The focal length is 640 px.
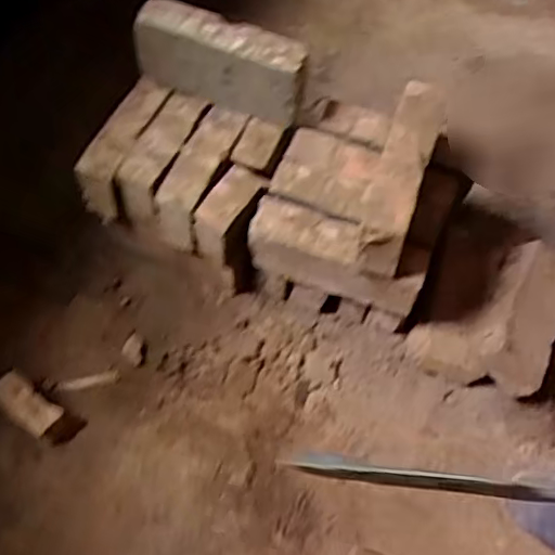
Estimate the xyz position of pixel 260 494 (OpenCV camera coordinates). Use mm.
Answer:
(-24, 315, 926)

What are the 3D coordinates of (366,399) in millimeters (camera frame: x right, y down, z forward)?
(143, 196, 1027)

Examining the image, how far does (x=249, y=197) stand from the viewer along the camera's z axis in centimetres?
87.1

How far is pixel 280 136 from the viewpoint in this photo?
936 millimetres

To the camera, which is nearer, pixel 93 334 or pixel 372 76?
pixel 93 334

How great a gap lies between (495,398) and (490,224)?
0.976 feet

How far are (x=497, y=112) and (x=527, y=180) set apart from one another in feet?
0.597

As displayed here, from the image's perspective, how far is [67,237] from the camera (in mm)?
1039

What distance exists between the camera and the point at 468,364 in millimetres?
994

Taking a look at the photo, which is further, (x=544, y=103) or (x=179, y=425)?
(x=544, y=103)

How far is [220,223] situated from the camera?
0.854 meters

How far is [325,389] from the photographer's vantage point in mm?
1021

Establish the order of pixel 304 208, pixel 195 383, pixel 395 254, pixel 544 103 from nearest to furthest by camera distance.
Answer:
pixel 395 254, pixel 304 208, pixel 195 383, pixel 544 103

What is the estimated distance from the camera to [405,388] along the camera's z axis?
3.367 feet

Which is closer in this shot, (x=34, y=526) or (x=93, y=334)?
(x=34, y=526)

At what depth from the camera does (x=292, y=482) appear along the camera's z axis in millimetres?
961

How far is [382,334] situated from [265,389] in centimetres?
20.8

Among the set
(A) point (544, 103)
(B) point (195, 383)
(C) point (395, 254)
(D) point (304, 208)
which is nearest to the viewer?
(C) point (395, 254)

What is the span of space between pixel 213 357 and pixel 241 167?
0.994 ft

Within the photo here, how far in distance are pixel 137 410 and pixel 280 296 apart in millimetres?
294

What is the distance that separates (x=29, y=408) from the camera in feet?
2.941

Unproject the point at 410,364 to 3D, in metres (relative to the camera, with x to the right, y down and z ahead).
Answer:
(0.212, 0.139, 1.021)

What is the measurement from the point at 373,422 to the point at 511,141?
731 millimetres
